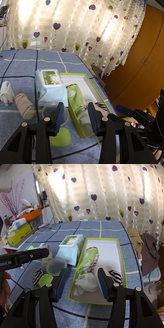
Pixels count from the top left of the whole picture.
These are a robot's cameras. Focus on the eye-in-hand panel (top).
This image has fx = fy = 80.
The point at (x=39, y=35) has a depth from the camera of 428mm.
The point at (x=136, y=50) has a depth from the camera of 742mm.
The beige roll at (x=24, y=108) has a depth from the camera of 156mm.
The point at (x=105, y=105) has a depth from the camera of 315mm.
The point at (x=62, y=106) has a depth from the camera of 108mm.
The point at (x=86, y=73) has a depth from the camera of 482mm.
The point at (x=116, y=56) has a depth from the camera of 881mm.
